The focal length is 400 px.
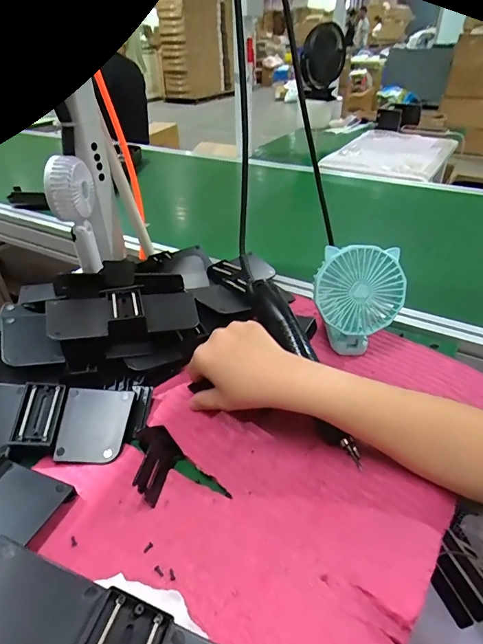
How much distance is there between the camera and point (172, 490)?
35.1 cm

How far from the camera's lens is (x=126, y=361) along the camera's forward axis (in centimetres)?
43.9

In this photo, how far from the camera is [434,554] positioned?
300mm

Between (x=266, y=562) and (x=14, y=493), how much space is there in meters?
0.207

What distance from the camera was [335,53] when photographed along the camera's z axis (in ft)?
4.925

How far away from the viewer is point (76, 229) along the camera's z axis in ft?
1.942

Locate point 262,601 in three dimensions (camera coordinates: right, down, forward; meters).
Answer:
(0.015, 0.196, 0.281)

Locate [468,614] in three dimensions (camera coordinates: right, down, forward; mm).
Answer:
(459, 590, 809)

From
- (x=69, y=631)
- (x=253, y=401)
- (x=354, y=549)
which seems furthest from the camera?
(x=253, y=401)

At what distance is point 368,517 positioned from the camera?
12.89 inches

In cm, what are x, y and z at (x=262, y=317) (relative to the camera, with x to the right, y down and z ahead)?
(2.4, -0.5, 44.4)

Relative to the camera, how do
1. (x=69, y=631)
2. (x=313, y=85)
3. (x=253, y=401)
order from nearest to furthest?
(x=69, y=631) → (x=253, y=401) → (x=313, y=85)

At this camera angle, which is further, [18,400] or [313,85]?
[313,85]

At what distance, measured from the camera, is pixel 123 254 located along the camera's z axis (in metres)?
0.722

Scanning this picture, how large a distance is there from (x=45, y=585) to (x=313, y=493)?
214 mm

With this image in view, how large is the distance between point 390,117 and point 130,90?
1.151m

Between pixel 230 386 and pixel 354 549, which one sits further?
pixel 230 386

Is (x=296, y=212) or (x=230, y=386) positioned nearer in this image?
(x=230, y=386)

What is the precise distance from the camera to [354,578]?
11.23 inches

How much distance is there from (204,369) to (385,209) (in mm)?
913

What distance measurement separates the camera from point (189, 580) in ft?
0.959

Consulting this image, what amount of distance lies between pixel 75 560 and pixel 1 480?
0.091m

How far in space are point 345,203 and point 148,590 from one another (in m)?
1.094
